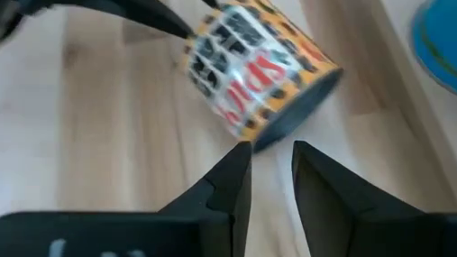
Please report the distance between the fingertips and the yellow-patterned can. Report lengths in millimeters. No need to be exact.
37
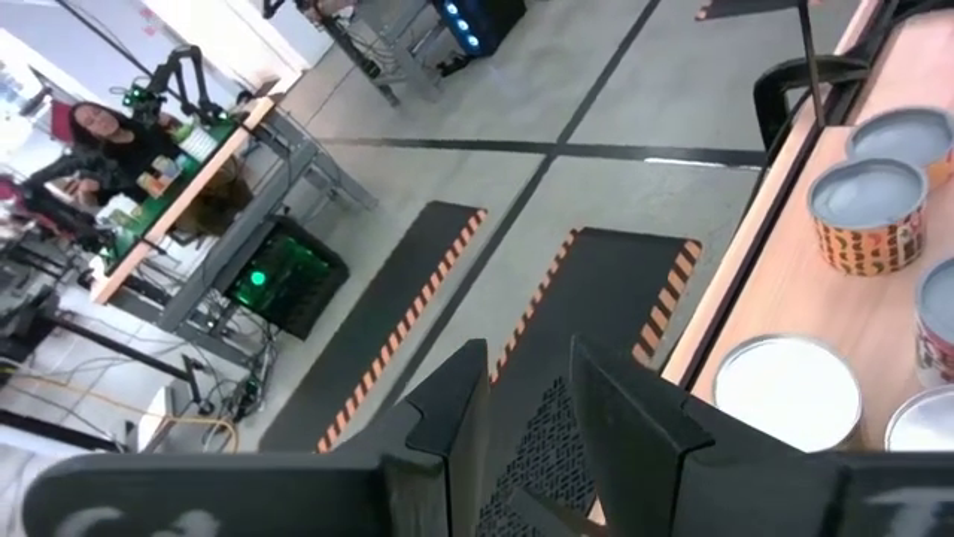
Please report the distance between the fingertips and the yellow can at [869, 193]. Report lengths in millimeters. No need to be exact.
344
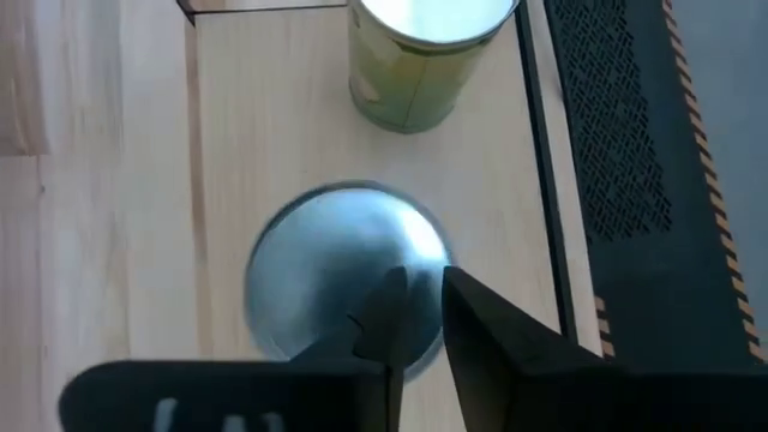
Please report the distance between the fingertips and the yellow-patterned can. Report lengths in millimeters. No need to be exact.
87
